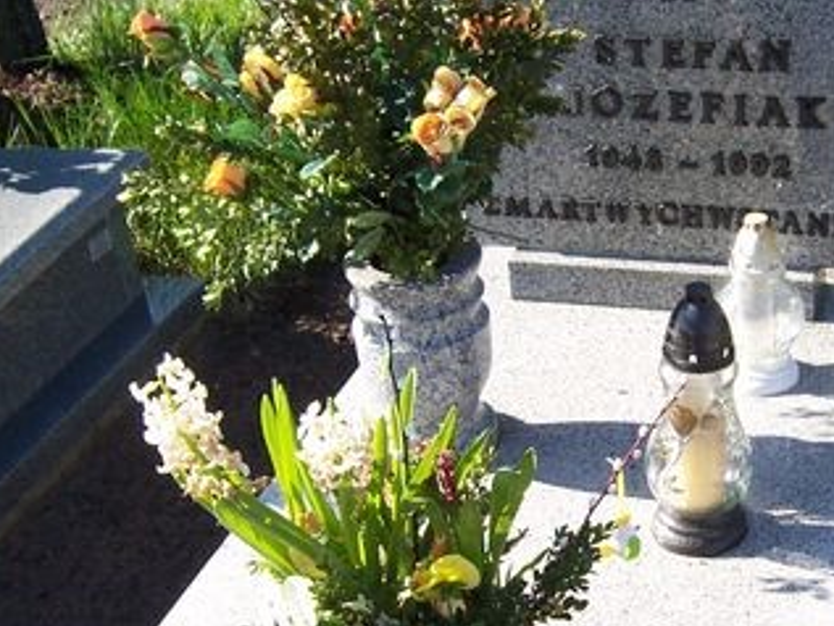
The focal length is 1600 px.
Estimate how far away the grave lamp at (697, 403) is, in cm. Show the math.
Edges: (697, 280), (697, 557)
Physical span ~ 32.0 cm
Span in pixels = 557 - 280 = 277 px
Distance from the camera = focal length * physical span / span in pixels = 1600 * 32.0 / 277 = 184.8 cm
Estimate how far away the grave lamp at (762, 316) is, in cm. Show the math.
Edges: (746, 214), (782, 395)
Physical span ~ 24.7 cm
Span in pixels = sqrt((782 - 746)**2 + (395 - 214)**2) = 185 px
Distance from the camera = focal length * physical span / span in pixels = 1600 * 24.7 / 185 = 213.6 cm
